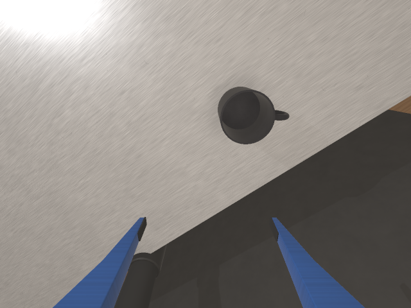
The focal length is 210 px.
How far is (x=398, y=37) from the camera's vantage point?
1.227 feet

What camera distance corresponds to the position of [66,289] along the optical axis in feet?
2.041

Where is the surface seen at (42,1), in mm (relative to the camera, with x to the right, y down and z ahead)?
(-286, -268, 361)

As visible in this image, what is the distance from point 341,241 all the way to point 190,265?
63.8cm

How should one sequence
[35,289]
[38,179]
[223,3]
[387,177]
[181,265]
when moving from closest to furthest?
1. [223,3]
2. [38,179]
3. [35,289]
4. [387,177]
5. [181,265]

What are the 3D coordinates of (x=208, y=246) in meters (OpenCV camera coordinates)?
(0.011, 0.442, 0.988)

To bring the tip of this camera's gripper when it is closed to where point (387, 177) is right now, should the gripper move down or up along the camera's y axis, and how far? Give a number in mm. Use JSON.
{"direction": "down", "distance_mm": 32}

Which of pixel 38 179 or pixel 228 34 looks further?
pixel 38 179

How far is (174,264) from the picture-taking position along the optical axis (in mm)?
1033

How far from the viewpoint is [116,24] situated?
0.372 m

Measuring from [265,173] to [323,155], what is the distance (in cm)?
65.3

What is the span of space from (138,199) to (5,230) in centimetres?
37.5

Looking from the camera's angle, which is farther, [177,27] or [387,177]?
[387,177]

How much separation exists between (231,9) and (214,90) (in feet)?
0.460

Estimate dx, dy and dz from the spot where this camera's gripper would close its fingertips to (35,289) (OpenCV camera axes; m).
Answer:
(-0.518, 0.365, 0.482)

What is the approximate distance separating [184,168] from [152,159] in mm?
76

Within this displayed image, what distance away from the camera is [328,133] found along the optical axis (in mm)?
439

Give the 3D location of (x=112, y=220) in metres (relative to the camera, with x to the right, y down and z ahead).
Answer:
(-0.238, 0.170, 0.528)

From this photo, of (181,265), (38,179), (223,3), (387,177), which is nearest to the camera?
(223,3)

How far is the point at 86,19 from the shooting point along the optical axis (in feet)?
1.213

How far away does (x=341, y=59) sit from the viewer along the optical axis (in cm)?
38.8

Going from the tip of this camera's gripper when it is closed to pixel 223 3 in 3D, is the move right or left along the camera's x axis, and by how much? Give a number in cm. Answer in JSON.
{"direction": "right", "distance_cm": 3.0}

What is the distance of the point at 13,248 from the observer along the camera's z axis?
0.566 metres

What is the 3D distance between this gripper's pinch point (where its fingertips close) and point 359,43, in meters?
0.444

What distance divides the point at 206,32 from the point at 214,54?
3.9 centimetres

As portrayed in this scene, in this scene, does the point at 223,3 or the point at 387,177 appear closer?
the point at 223,3

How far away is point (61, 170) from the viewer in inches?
18.84
